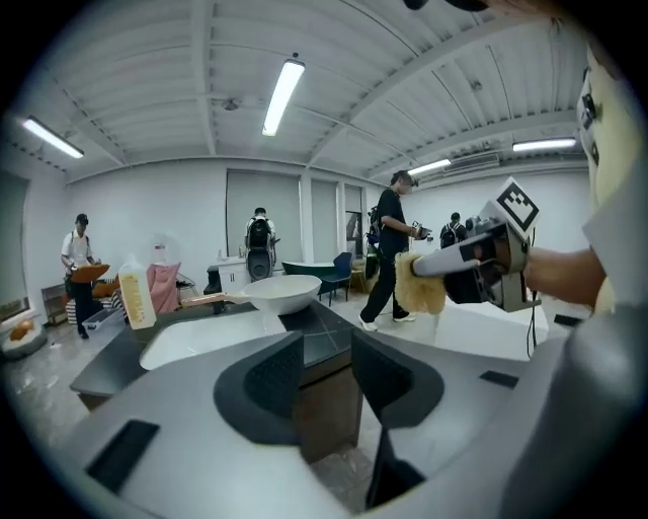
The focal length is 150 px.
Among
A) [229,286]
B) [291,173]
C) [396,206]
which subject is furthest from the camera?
[291,173]

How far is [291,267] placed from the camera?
2723 mm

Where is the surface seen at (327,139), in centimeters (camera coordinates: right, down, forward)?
(1.3, -210.4, 233.0)

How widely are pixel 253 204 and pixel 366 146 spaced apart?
8.487 feet

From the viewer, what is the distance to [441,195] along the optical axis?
3.455m

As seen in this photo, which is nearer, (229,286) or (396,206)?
(396,206)

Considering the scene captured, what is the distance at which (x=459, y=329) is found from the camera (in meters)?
1.291

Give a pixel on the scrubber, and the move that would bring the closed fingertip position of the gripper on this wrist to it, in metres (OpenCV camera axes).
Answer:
(421,284), offset (0.115, -0.019, 0.069)

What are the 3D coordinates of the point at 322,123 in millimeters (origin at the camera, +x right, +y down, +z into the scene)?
(-70, -2173, 2006)

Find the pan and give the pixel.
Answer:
[276,293]

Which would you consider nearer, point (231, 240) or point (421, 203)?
point (231, 240)

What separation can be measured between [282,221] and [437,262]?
340.8 cm

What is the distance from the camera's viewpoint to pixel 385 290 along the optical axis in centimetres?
139.3

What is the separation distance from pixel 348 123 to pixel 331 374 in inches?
105.66

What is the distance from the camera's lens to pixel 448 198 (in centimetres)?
332.6

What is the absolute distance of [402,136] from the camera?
2159 millimetres

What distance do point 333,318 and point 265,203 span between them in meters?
3.223

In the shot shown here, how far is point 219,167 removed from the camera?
2456mm

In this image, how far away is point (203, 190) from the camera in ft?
7.735
